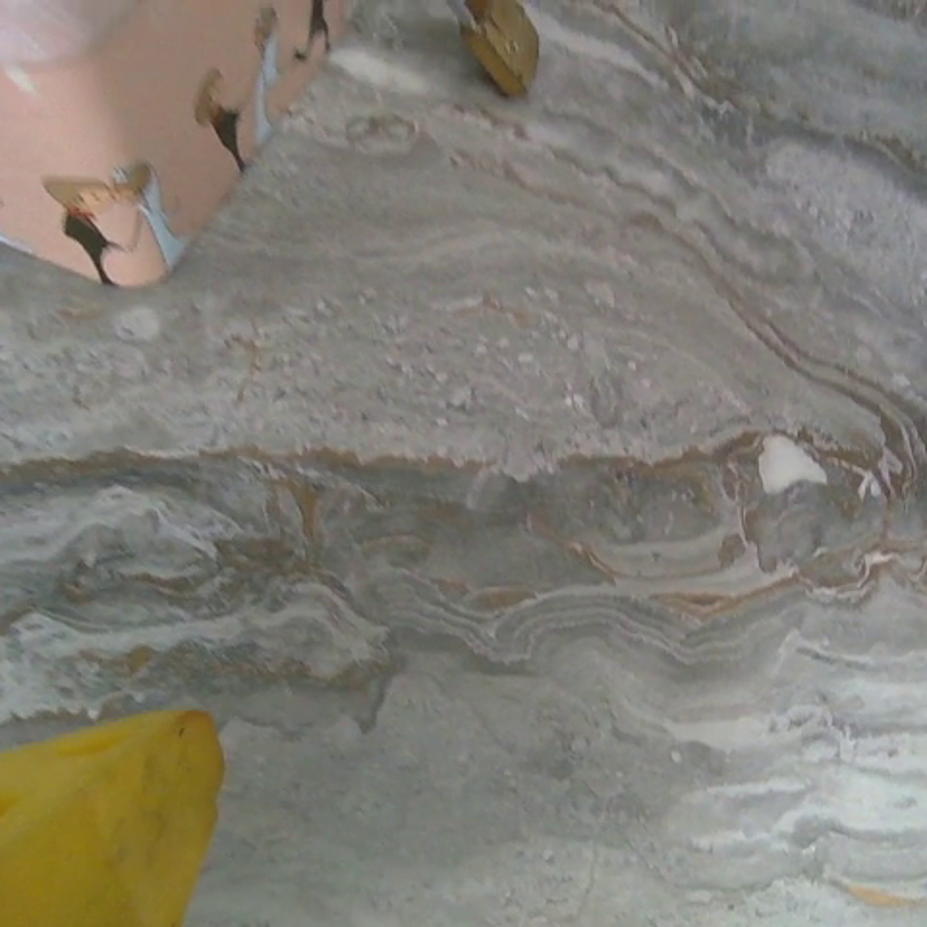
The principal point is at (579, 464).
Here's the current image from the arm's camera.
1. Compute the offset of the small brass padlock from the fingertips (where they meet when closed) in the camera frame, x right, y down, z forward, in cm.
[-2.6, -16.9, 14.0]
